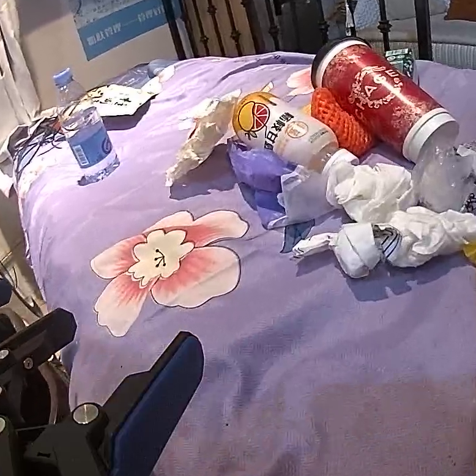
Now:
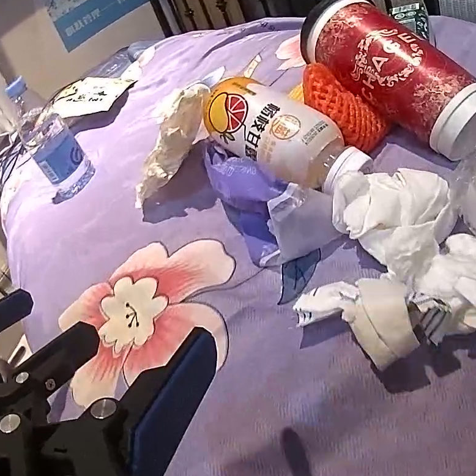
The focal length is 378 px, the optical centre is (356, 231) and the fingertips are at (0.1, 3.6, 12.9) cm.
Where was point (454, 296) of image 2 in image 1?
[406, 235]
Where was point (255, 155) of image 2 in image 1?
[272, 148]
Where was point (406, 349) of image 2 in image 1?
[371, 258]
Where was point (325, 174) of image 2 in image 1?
[323, 165]
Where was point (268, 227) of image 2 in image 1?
[277, 200]
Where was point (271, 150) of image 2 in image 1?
[285, 145]
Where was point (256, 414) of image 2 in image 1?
[258, 313]
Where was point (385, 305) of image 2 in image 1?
[358, 229]
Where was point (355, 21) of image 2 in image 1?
[354, 59]
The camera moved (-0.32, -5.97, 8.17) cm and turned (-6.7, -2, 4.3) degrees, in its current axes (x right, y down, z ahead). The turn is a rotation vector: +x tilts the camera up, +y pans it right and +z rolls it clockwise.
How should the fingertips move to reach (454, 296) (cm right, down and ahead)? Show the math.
In image 1: (406, 235)
Lens distortion: small
Without the rotation = (406, 235) rotated by (6.7, 2, -4.3) degrees = (418, 186)
Disparity in y = 186 − 296 = -110 px
Pixels from centre = 186 − 231 = -45 px
Depth = (focal length × move down − pixels from centre × move ahead) / disparity = (378 × (-5.97) − (-45) × 8.17) / (-110) = (-2256.66 − (-367.65)) / (-110) = -1889.01 / (-110) = 17.2 cm
Right of the camera ≈ 4.6 cm
Down from the camera ≈ 3.1 cm
From the fingertips = (right, down, depth) − fingertips = (4.6, 3.1, 17.2) − (0.1, 3.6, 12.9) = (4.5, -0.5, 4.3) cm
Between the fingers? no
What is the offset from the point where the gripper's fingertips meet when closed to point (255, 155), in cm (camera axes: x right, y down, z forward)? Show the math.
In image 1: (272, 148)
Lens distortion: small
Without the rotation = (272, 148) rotated by (6.7, 2, -4.3) degrees = (275, 107)
Disparity in y = 107 − 155 = -48 px
Pixels from centre = 107 − 231 = -124 px
Depth = (focal length × move down − pixels from centre × move ahead) / disparity = (378 × (-5.97) − (-124) × 8.17) / (-48) = (-2256.66 − (-1013.08)) / (-48) = -1243.58 / (-48) = 25.9 cm
Right of the camera ≈ -7.2 cm
Down from the camera ≈ -5.4 cm
From the fingertips = (right, down, depth) − fingertips = (-7.2, -5.4, 25.9) − (0.1, 3.6, 12.9) = (-7.3, -9.0, 13.0) cm
Between the fingers? no
